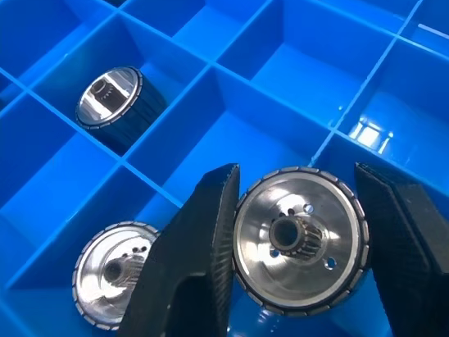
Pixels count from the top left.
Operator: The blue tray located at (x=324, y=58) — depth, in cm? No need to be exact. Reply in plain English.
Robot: The distance from the camera to the blue tray located at (x=324, y=58) is 16 centimetres.
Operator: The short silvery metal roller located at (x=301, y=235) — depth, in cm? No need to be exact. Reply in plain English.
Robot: The distance from the camera to the short silvery metal roller located at (x=301, y=235) is 8 centimetres.
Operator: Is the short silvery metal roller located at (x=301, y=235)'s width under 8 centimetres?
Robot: yes
